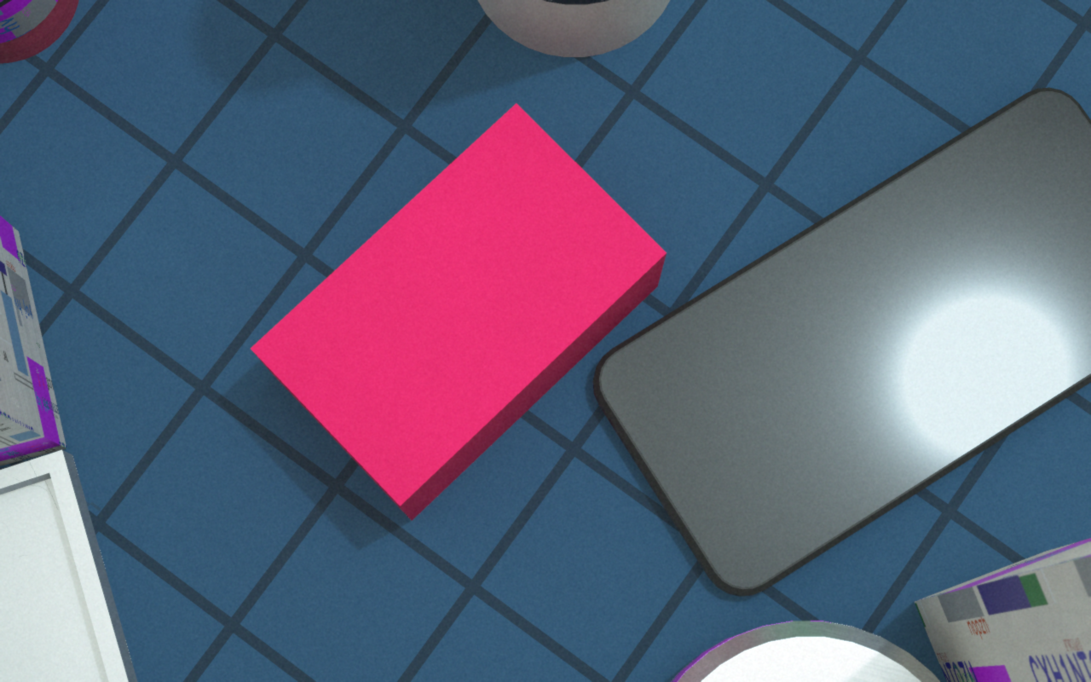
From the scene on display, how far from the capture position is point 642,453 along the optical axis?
48.5 centimetres

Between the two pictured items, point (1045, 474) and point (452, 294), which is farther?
point (1045, 474)

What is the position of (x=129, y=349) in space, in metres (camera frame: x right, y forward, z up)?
(-0.112, 0.499, -0.002)

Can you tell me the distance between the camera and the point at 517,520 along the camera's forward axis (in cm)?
49.0

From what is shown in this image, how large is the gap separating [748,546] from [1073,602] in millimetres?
142

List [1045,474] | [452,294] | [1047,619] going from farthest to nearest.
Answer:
[1045,474], [452,294], [1047,619]

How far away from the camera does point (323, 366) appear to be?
18.05 inches

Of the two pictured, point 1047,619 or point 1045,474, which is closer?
point 1047,619

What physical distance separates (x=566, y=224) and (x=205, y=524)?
125 mm

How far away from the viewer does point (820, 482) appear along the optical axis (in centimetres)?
48.4

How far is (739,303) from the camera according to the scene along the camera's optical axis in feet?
1.62

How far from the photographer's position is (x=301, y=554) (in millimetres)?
489

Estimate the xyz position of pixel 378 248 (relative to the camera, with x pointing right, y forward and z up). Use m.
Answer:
(-0.042, 0.464, 0.023)

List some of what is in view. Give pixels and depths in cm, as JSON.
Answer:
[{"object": "block", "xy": [463, 310], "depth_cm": 46.1}]

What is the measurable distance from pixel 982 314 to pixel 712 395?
0.247 ft

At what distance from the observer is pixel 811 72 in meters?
0.51

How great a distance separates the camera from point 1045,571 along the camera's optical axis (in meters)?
0.36

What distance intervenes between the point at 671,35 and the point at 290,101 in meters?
0.11
